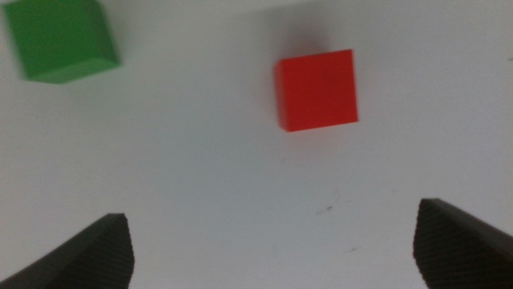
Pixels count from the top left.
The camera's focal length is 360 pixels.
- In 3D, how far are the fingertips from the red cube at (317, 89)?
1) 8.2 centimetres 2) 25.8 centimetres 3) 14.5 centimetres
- 3
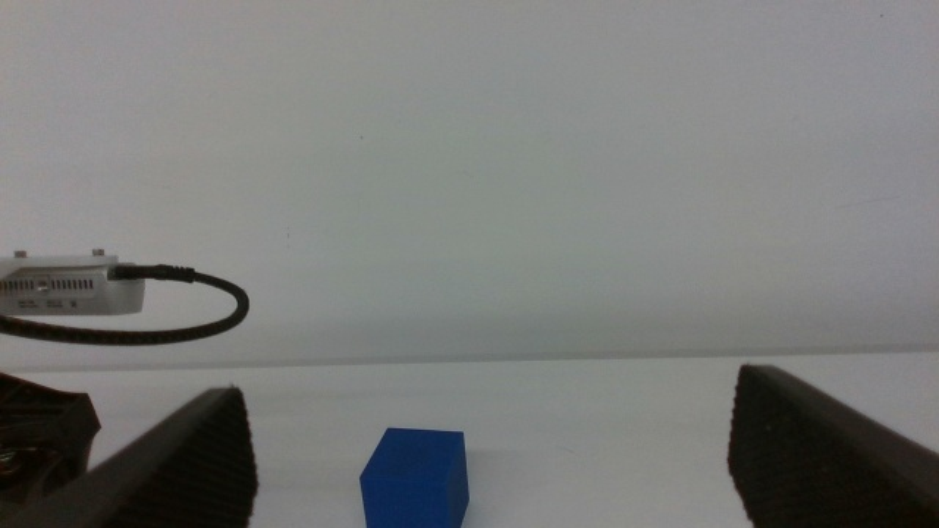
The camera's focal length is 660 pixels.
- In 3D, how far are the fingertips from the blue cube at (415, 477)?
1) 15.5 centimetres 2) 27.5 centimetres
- 2
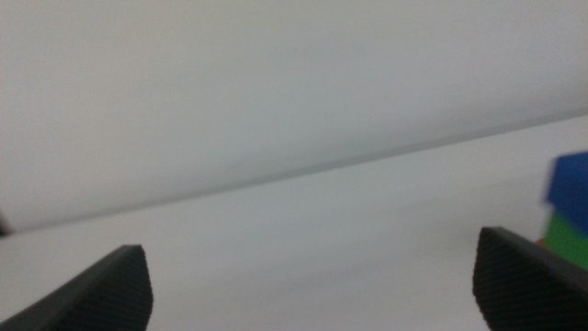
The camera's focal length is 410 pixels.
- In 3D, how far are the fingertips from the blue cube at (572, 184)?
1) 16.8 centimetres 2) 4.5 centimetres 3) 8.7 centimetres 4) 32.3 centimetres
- 4
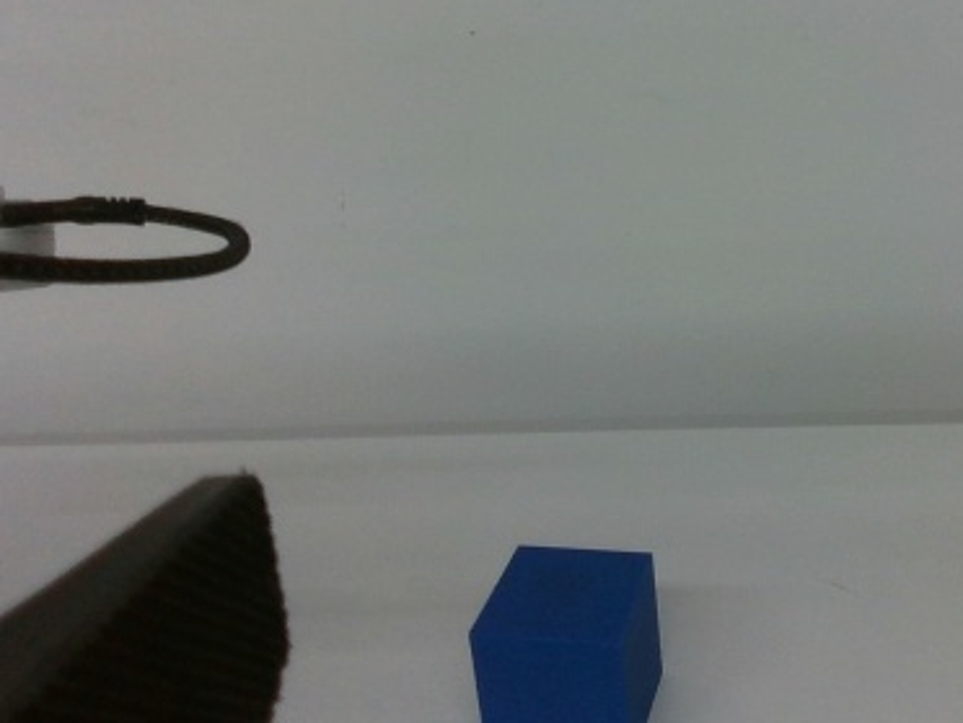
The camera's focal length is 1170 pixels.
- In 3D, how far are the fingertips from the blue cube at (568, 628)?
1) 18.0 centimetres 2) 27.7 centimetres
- 2
